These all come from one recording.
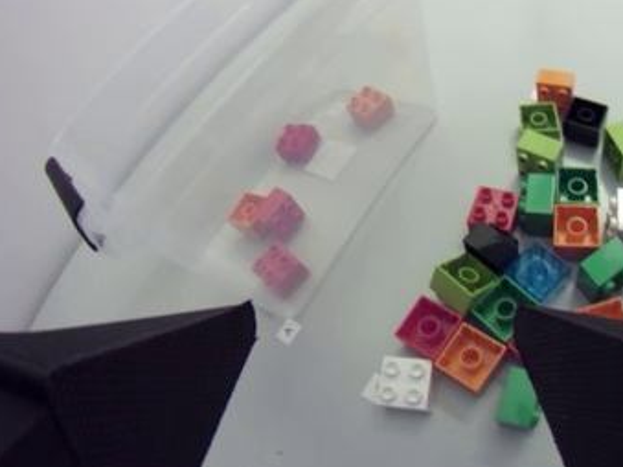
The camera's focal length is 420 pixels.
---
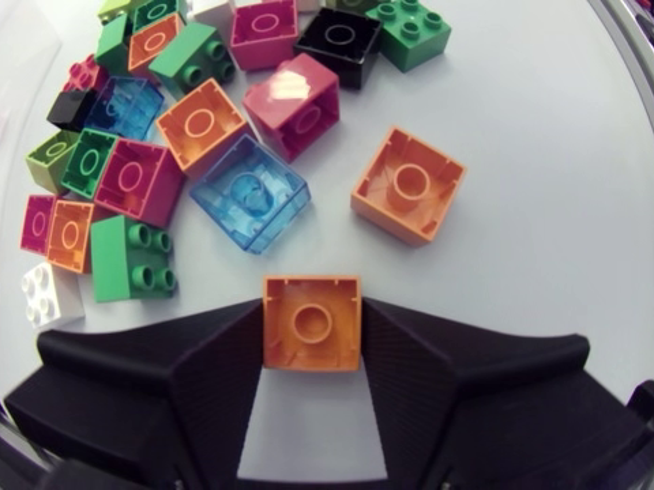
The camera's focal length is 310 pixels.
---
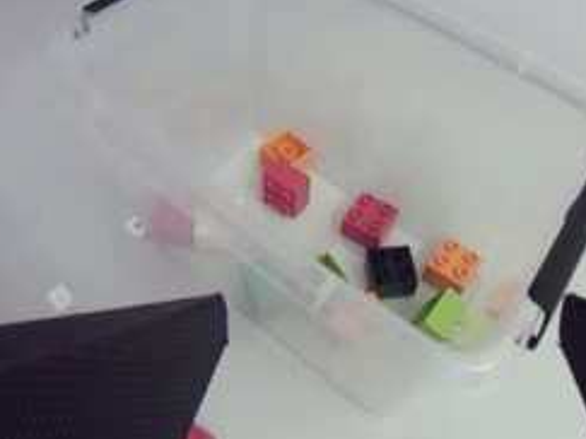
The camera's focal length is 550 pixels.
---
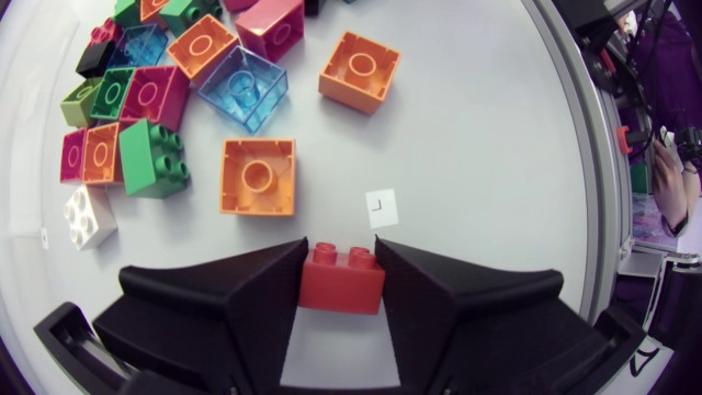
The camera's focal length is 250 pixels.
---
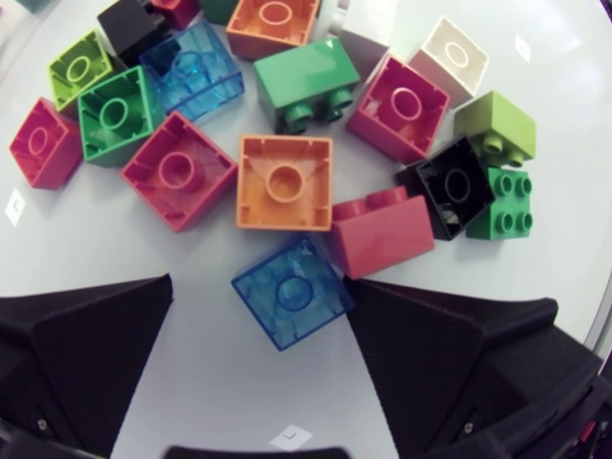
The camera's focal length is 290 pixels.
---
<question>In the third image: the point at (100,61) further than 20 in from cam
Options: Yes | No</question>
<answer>No</answer>
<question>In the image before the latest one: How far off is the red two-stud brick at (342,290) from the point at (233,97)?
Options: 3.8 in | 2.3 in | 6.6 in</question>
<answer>3.8 in</answer>
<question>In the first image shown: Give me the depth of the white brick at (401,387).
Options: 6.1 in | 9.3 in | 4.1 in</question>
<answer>9.3 in</answer>
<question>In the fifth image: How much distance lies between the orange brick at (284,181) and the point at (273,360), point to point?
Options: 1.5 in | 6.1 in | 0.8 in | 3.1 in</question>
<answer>3.1 in</answer>
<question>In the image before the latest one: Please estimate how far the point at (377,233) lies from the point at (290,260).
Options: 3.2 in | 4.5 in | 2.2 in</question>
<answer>2.2 in</answer>
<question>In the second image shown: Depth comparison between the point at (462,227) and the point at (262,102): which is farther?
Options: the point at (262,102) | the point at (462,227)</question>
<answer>the point at (462,227)</answer>
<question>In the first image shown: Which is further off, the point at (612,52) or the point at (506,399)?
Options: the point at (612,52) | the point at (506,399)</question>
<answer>the point at (612,52)</answer>
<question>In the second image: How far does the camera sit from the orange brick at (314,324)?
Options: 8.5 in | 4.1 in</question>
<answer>4.1 in</answer>
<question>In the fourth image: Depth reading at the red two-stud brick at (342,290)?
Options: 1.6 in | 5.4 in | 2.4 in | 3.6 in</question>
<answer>3.6 in</answer>
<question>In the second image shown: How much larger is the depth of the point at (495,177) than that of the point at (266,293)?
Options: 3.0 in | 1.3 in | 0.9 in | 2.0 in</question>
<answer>0.9 in</answer>
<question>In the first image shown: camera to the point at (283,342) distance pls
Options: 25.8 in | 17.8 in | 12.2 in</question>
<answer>12.2 in</answer>
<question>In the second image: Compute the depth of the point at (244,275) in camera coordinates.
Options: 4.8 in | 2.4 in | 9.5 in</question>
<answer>4.8 in</answer>
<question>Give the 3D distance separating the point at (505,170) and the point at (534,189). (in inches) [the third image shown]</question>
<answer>0.9 in.</answer>
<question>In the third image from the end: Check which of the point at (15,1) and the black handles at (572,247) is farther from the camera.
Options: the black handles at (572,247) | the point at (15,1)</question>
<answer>the point at (15,1)</answer>
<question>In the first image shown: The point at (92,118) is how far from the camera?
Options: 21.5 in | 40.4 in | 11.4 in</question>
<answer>11.4 in</answer>
